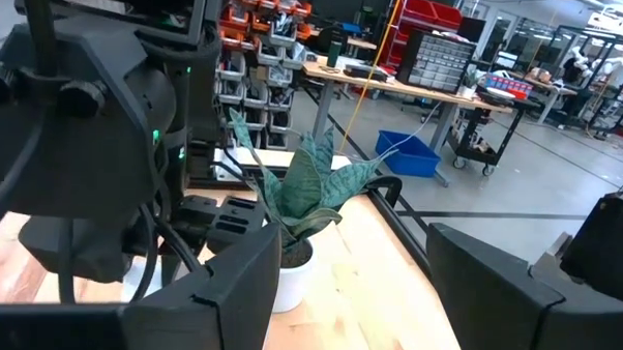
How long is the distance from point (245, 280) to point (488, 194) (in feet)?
10.410

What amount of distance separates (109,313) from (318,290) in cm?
46.0

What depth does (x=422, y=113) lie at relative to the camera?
4322mm

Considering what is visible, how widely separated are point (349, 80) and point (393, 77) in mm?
444

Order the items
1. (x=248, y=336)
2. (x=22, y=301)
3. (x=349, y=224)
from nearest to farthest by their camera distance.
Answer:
(x=248, y=336), (x=22, y=301), (x=349, y=224)

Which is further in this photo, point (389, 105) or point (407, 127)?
point (389, 105)

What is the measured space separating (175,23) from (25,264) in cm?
40.1

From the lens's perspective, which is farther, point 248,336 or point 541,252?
point 541,252

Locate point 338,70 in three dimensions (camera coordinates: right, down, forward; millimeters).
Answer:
(186, -701, 2252)

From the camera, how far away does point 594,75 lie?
4.628 metres

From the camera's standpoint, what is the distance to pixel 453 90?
2.532 meters

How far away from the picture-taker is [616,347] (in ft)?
0.141

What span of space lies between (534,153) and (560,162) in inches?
11.83

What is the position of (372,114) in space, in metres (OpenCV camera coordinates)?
(0.716, -0.712, 3.924)

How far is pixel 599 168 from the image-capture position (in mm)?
3944

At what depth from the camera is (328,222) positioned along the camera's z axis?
0.357 meters

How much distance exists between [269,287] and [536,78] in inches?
231.74

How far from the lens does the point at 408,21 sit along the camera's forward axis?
4.192 m

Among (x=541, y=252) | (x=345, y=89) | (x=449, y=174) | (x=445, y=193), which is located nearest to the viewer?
(x=541, y=252)

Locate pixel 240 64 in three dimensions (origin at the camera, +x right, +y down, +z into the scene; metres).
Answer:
(-0.445, -0.693, 2.115)

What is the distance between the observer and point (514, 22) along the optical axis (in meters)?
4.614

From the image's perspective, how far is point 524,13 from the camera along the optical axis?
15.094 feet

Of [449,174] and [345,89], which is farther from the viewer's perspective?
[345,89]
